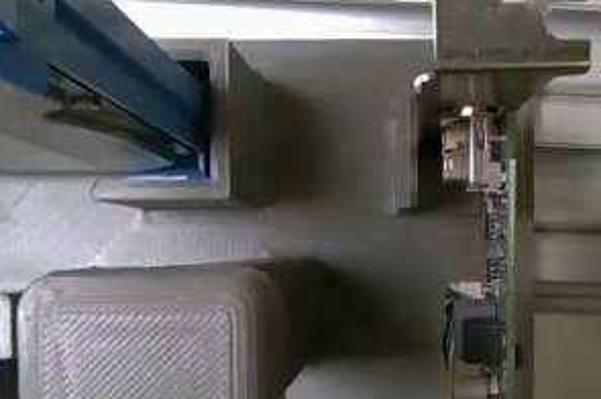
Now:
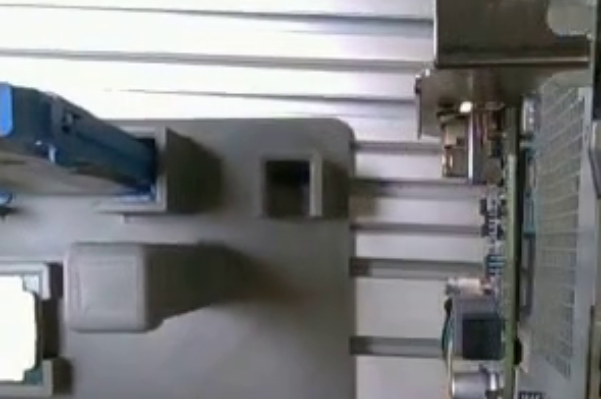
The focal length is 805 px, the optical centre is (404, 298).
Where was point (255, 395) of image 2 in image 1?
out of view
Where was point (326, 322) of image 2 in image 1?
hidden
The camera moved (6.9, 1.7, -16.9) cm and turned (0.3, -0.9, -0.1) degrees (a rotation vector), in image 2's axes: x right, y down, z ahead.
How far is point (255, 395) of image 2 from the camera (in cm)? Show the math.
Same point in image 1: out of view, so can't triangulate
Depth ≈ 40.1 cm
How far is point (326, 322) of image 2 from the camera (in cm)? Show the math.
Same point in image 1: hidden, so can't triangulate
Depth ≈ 40.1 cm
